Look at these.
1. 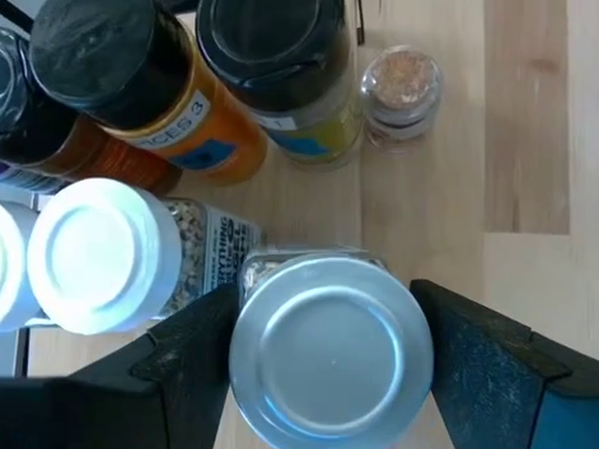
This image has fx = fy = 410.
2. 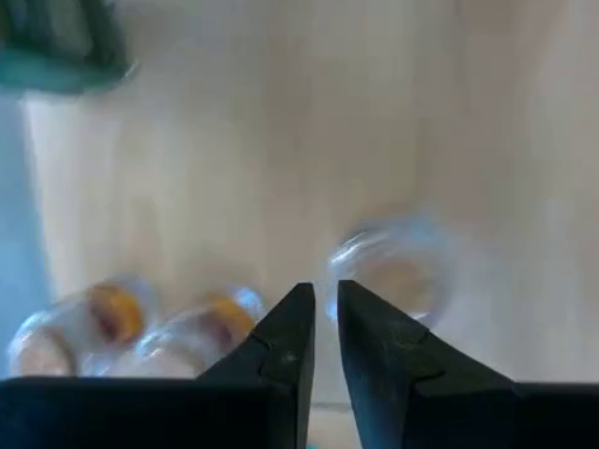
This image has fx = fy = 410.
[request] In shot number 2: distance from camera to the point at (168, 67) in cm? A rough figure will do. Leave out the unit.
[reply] 19
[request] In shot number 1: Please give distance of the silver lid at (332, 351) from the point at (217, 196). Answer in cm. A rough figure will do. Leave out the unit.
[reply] 15
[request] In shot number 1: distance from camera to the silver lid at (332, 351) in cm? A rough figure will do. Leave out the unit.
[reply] 9
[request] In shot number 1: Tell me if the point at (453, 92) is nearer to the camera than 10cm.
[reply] No.
